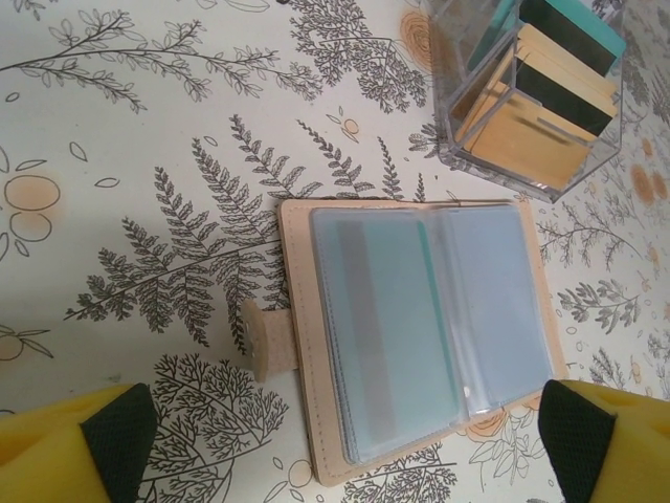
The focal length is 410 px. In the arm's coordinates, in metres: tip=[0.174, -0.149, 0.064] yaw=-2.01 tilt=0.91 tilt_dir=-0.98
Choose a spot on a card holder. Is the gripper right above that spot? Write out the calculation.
Card holder: at (419, 325)
Spot straight below the gripper: (257, 394)
Gap right in the image ~ 0.067 m
Gap up in the image ~ 0.026 m
Image right, in the arm's axes = (cos(yaw), sin(yaw)) = (cos(-2.01), sin(-2.01)) = (-0.425, -0.905)
Image up, in the arm's axes = (-sin(yaw), cos(yaw)) = (0.905, -0.425)
Move = gap right * image right + gap up * image up = 0.067 * (-0.425, -0.905) + 0.026 * (0.905, -0.425) = (-0.005, -0.072) m
New position = tip + move = (0.174, -0.149) + (-0.005, -0.072) = (0.169, -0.221) m
Distance to move = sqrt((-0.005)**2 + (-0.072)**2) = 0.072 m
Lined up (within 0.02 m)? 0.072 >= 0.02, so no
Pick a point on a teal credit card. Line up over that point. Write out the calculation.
Teal credit card: at (387, 314)
Spot straight below the gripper: (257, 394)
Gap right in the image ~ 0.050 m
Gap up in the image ~ 0.029 m
Image right, in the arm's axes = (cos(yaw), sin(yaw)) = (cos(-2.01), sin(-2.01)) = (-0.425, -0.905)
Image up, in the arm's axes = (-sin(yaw), cos(yaw)) = (0.905, -0.425)
Move = gap right * image right + gap up * image up = 0.050 * (-0.425, -0.905) + 0.029 * (0.905, -0.425) = (0.005, -0.058) m
New position = tip + move = (0.174, -0.149) + (0.005, -0.058) = (0.179, -0.207) m
Distance to move = sqrt(0.005**2 + (-0.058)**2) = 0.058 m
Lined up before moving (within 0.02 m)? 0.058 >= 0.02, so no
